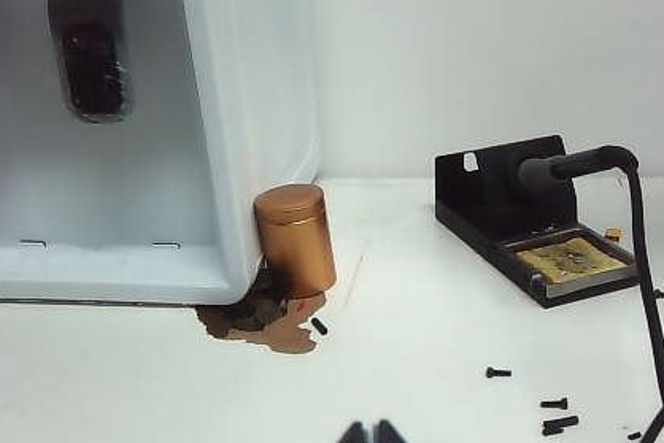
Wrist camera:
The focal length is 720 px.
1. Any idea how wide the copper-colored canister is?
0.046 m.
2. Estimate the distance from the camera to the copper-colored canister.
0.479 m.
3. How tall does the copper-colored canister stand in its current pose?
0.068 m.
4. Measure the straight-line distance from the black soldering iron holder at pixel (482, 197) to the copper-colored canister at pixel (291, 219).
0.152 m.
